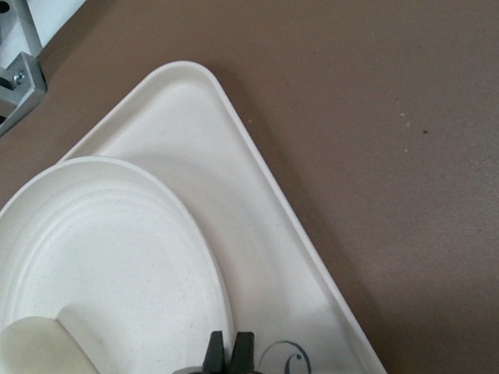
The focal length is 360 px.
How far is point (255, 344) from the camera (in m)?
0.163
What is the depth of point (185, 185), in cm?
18.9
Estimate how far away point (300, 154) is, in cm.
16.7
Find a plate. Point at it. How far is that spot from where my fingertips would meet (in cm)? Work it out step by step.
Where the fingertips would meet: pixel (232, 351), depth ~ 16.4 cm
Plate: pixel (95, 248), depth ~ 19.9 cm
Ahead = object depth - fingertip depth = 19.9 - 16.4 = 3.5 cm
Right of the fingertips ~ -8.0 cm
Down from the fingertips ~ -4.5 cm
Distance = sqrt(ahead**2 + right**2 + down**2) = sqrt(3.5**2 + (-8.0)**2 + (-4.5)**2) = 9.8 cm
